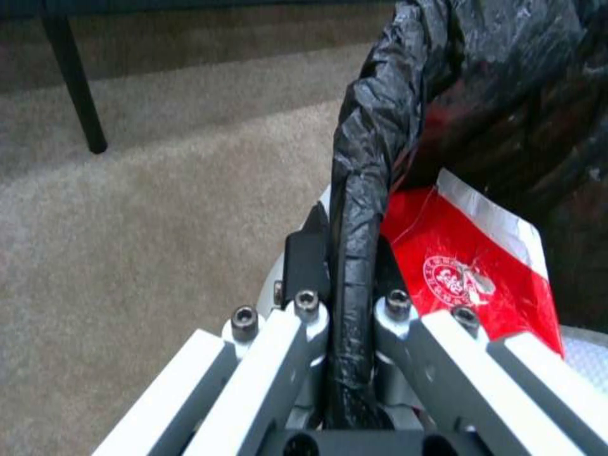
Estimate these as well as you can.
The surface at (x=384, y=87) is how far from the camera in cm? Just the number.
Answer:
12.5
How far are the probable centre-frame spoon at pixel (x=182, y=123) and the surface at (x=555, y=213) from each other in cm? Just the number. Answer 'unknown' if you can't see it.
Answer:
unknown
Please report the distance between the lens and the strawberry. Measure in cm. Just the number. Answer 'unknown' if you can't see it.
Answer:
unknown
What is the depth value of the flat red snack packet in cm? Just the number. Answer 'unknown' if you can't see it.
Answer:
20.4
